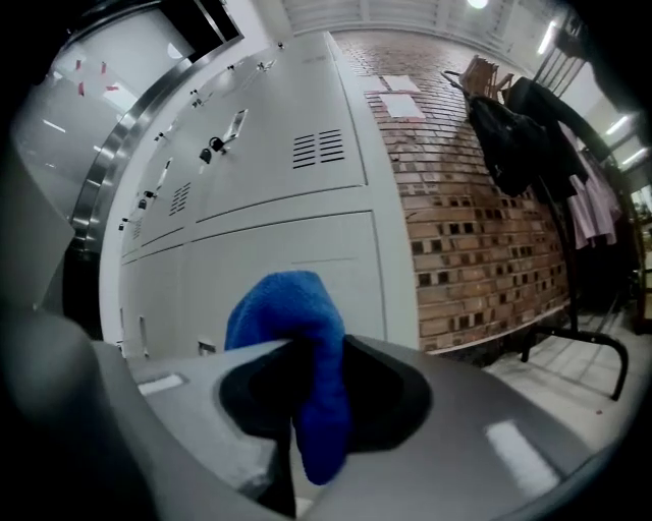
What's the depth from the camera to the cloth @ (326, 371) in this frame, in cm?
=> 8.5 cm
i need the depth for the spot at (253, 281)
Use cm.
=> 16.0 cm
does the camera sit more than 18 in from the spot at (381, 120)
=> yes
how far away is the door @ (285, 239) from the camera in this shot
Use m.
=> 0.159 m
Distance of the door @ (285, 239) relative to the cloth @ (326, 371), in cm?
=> 12.6 cm
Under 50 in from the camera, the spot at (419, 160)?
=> yes
